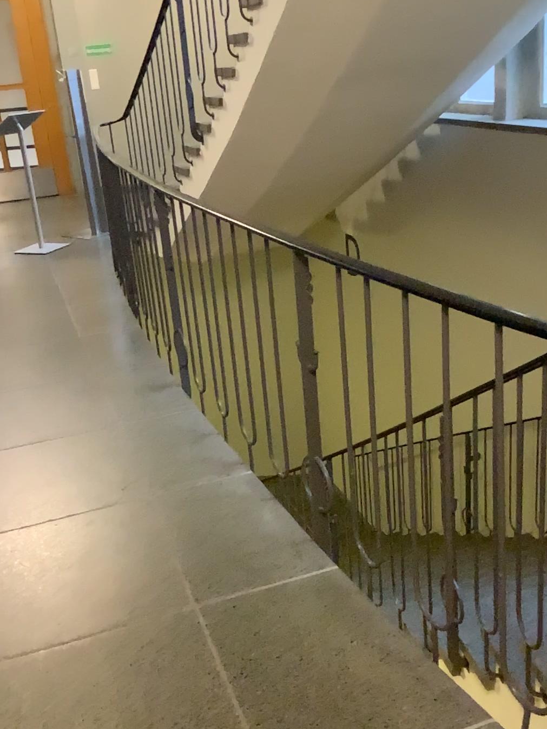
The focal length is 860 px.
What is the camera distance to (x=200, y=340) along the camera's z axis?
3.34m

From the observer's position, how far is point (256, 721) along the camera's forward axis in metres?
1.91

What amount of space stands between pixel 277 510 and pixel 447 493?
0.68 metres

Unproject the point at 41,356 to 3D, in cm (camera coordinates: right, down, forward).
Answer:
(-120, -4, 445)

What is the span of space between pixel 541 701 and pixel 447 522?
496 mm

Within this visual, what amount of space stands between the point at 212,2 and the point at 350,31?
3.73ft

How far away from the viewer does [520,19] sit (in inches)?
171

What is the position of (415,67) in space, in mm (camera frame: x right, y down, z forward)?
(743, -1553, 4497)

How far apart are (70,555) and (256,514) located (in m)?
0.59

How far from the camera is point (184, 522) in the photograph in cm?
276

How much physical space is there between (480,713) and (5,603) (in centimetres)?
131

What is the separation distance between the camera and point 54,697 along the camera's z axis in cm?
203

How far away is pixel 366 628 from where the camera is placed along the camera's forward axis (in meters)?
2.16

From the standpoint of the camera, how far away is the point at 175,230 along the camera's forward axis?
132 inches

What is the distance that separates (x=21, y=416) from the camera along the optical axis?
146 inches

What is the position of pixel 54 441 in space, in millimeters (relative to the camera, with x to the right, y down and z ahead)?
(-874, 306, 3437)

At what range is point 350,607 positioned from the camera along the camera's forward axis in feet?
7.40
